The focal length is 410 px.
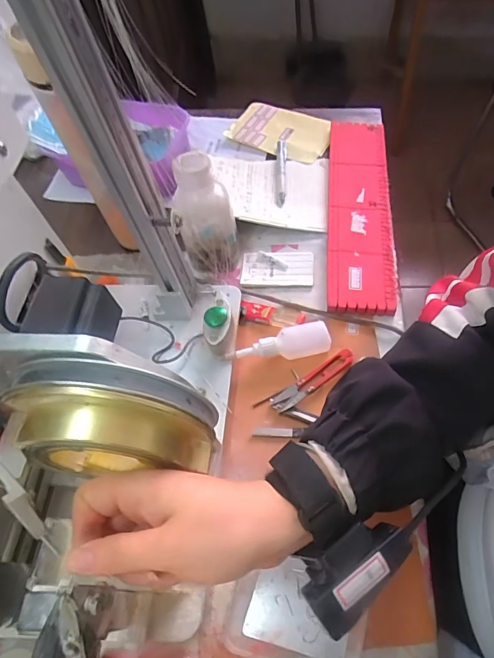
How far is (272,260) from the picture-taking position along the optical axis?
1.732 feet

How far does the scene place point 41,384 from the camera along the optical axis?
22.6cm

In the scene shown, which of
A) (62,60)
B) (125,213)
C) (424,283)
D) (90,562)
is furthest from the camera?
(424,283)

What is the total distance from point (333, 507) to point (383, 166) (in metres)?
0.513

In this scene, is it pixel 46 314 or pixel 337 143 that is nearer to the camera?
pixel 46 314

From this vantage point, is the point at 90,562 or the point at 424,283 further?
the point at 424,283

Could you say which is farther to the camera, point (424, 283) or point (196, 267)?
point (424, 283)

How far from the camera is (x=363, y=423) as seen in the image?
24.5cm

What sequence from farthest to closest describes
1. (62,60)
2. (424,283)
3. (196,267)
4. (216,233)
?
1. (424,283)
2. (196,267)
3. (216,233)
4. (62,60)

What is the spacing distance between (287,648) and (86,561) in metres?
0.190

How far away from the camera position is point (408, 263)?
52.49 inches

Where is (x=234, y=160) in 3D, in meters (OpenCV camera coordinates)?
(-0.005, -0.233, 0.630)

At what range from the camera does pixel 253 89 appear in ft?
6.136

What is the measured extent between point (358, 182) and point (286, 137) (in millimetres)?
156

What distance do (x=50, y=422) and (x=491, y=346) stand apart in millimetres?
265

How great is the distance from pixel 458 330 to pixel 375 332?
191mm

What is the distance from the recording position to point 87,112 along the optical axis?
1.000ft

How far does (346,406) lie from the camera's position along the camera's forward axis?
0.839ft

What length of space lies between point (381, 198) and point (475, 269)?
281 millimetres

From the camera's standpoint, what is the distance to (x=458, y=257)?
1.321m

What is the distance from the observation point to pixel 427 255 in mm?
1336

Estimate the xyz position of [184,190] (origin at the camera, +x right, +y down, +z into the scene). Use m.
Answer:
(-0.054, -0.137, 0.458)

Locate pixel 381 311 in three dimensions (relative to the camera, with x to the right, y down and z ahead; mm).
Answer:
(160, -18, 456)
